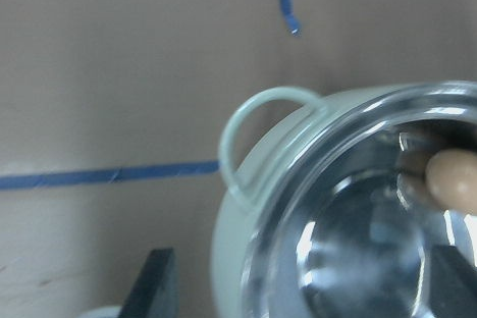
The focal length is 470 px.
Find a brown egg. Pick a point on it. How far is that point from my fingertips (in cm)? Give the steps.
Where the fingertips would meet: pixel (300, 264), depth ≈ 16.0 cm
Brown egg: pixel (466, 184), depth ≈ 31.3 cm
Forward = object depth - fingertip depth = 31.3 - 16.0 = 15.3 cm
Right of the fingertips ≈ 12.2 cm
Down from the fingertips ≈ 0.3 cm
Distance = √(forward² + right² + down²) = √(15.3² + 12.2² + 0.3²) = 19.6 cm
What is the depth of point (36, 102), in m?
0.350
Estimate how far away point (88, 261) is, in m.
0.351
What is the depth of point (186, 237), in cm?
36.3
